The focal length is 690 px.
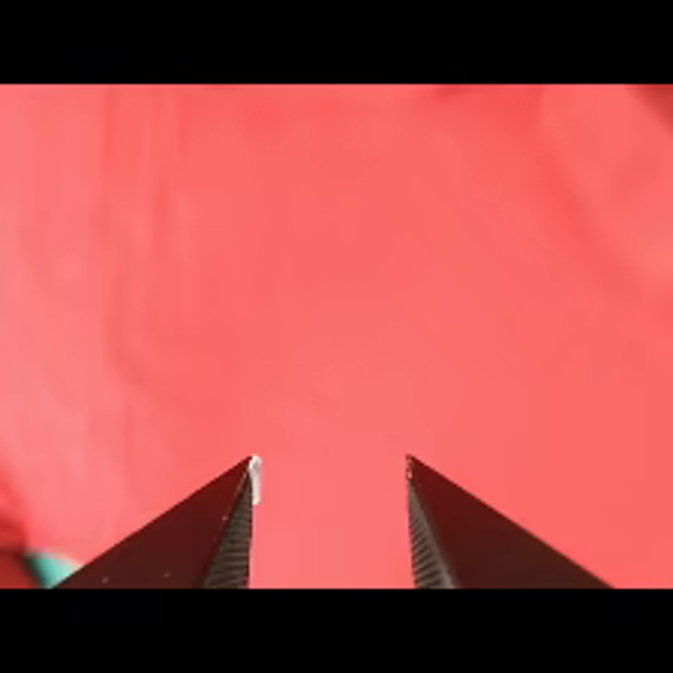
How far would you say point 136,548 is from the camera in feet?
0.385

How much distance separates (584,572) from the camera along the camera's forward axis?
10.8 cm

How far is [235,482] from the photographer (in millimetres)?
149

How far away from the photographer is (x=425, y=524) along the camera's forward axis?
141 millimetres

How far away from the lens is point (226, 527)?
0.443ft

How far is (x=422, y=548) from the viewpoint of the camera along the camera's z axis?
146 millimetres

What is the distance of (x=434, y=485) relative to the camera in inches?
5.74

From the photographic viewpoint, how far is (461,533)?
122 mm

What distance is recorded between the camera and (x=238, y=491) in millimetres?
145
